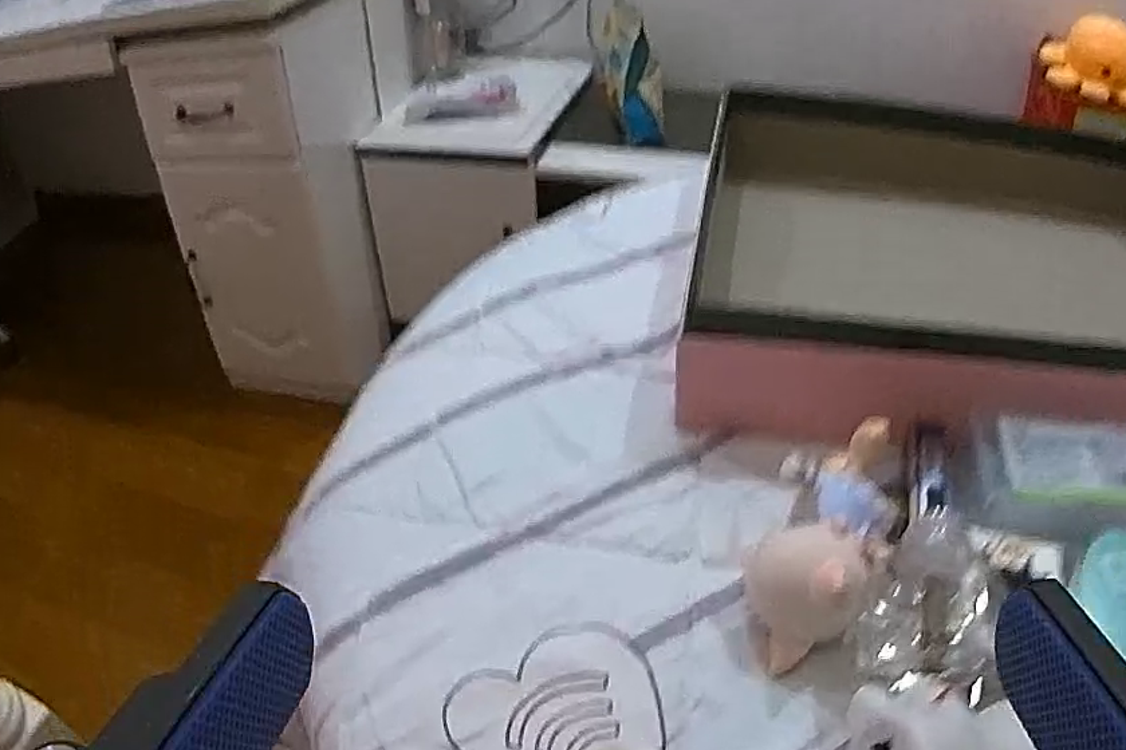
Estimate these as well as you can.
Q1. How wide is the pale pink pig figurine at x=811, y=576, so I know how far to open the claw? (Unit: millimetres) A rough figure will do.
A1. Around 38 mm across.

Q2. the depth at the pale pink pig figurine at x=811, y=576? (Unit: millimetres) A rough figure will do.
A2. 236 mm.

